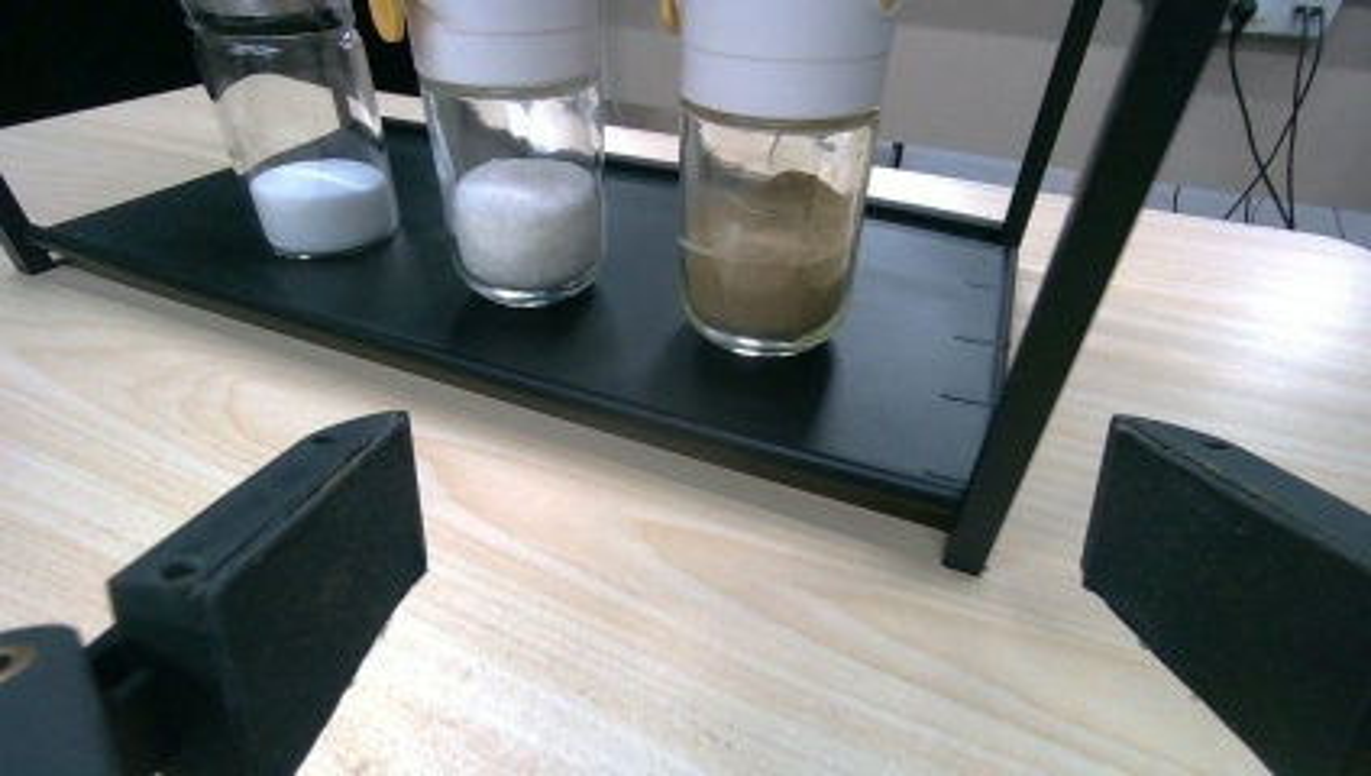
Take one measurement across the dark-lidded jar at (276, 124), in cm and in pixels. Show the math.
True span ≈ 5.7 cm
Opposite edges: (223, 138), (374, 100)
Apparent span = √((374 - 223)² + (138 - 100)²) = 156 px
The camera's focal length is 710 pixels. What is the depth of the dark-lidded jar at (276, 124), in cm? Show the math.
Distance from the camera = focal length × true span / apparent span = 710 × 5.7 / 156 = 25.9 cm
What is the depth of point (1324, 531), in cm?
6.5
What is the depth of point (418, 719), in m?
0.148
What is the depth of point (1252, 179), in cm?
131.9
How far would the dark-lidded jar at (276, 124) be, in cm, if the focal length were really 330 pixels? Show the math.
Distance from the camera = focal length × true span / apparent span = 330 × 5.7 / 156 = 12.1 cm
